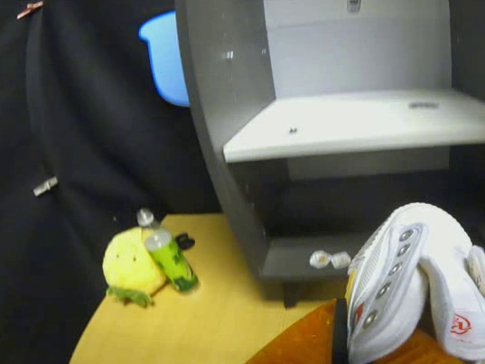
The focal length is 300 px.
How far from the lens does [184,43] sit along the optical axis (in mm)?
258

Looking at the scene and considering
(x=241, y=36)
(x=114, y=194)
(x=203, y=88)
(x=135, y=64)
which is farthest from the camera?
(x=114, y=194)

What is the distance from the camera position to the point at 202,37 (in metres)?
0.277

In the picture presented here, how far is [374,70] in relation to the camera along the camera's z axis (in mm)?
465

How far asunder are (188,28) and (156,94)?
441 mm

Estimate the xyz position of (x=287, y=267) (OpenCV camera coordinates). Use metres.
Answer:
(0.058, 0.140, 0.406)

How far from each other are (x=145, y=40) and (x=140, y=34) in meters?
0.030

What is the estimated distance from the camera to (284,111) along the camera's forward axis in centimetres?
43.7

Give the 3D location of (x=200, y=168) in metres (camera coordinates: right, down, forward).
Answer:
(-0.108, -0.037, 0.734)

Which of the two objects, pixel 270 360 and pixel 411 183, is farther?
pixel 411 183

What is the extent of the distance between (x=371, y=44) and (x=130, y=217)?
0.769m

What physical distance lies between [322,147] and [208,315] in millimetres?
398

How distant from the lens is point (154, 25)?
0.579 m

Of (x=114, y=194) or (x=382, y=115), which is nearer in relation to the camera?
(x=382, y=115)

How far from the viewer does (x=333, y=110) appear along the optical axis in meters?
0.392

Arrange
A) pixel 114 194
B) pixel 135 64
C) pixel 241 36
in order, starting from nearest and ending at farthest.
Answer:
pixel 241 36 → pixel 135 64 → pixel 114 194

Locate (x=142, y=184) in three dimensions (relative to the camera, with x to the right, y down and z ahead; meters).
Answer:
(-0.281, 0.009, 0.784)

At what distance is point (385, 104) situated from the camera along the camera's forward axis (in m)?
0.382

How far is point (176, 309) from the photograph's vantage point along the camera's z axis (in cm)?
51.7

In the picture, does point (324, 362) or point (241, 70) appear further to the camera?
point (241, 70)

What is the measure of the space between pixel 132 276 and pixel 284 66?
54.1cm

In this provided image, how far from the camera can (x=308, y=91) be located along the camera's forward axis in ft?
1.722

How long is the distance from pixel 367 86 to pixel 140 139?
54.6 cm
